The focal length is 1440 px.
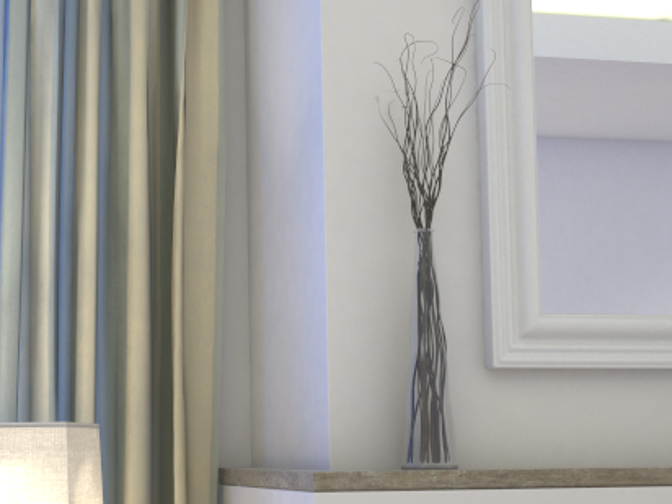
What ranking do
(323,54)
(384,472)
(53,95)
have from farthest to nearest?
(53,95), (323,54), (384,472)

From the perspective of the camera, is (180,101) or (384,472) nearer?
(384,472)

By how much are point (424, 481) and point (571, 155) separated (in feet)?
1.90

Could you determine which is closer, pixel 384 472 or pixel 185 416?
pixel 384 472

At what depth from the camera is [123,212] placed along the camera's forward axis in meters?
2.35

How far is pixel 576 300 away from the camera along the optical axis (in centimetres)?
226

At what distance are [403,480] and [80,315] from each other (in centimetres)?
61

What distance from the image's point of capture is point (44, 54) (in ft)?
7.69

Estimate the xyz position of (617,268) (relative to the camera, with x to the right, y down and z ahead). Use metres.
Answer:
(0.43, 0.03, 2.29)

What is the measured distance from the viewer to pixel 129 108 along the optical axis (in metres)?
2.37

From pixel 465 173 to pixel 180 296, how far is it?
0.50 metres

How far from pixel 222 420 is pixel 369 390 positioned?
1.33 feet

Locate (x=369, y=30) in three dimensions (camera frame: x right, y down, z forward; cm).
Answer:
(5, -33, 221)

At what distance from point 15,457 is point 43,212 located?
1.72 ft

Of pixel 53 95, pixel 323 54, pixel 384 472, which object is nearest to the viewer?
pixel 384 472

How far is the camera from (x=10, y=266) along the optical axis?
228 cm

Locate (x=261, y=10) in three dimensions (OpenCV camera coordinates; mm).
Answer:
(-127, -406, 2466)

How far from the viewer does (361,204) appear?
7.13 ft

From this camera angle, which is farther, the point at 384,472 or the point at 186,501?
the point at 186,501

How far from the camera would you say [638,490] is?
215 cm

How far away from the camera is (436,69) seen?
2.24 m

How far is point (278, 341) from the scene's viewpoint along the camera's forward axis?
7.68 ft

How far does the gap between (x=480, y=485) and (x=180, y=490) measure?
514mm
